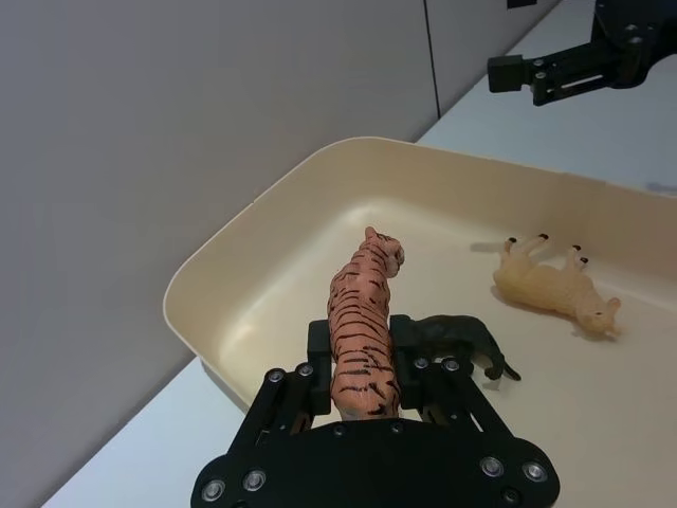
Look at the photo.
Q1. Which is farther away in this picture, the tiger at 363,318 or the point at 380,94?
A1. The point at 380,94

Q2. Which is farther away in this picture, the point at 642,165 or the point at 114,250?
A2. The point at 642,165

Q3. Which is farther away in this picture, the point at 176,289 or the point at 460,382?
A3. The point at 176,289

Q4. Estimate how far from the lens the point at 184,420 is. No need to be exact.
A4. Approximately 303 mm

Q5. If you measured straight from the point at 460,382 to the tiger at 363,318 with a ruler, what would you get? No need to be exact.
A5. Approximately 41 mm

